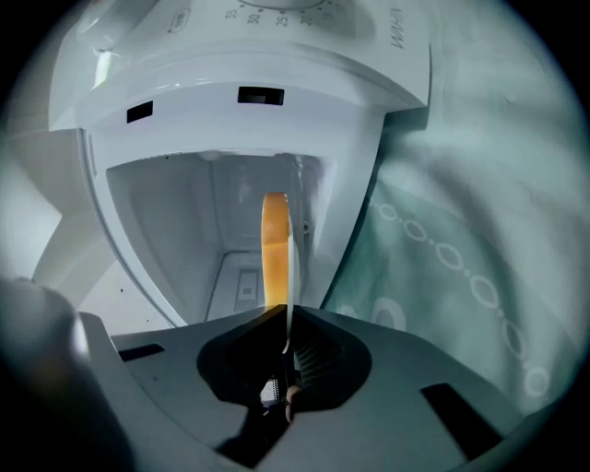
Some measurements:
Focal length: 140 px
Operator: what is distance of pixel (x=353, y=272) to the camera
Report lengths in inches. Answer in JSON.
Robot: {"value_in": 5.1}
Operator: For the log: distance between pixel (x=291, y=321) and pixel (x=227, y=278)? Report lengths in inches. Answer in JSON.
Robot: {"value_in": 11.4}
Operator: So how far away from us is pixel (x=223, y=170) in this picture? Report lengths in inches. Answer in JSON.
Robot: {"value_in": 10.5}
Operator: How distant is pixel (x=212, y=313) from pixel (x=302, y=144)? Report lengths in inches. Answer in JSON.
Robot: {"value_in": 12.6}
Operator: Estimate the camera's range to pixel (x=212, y=313). Report lengths in inches. Answer in JSON.
Robot: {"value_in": 9.5}
Operator: Pixel (x=244, y=297) and pixel (x=302, y=144): which is further from the camera? Answer in JSON.
Robot: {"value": "pixel (x=244, y=297)"}
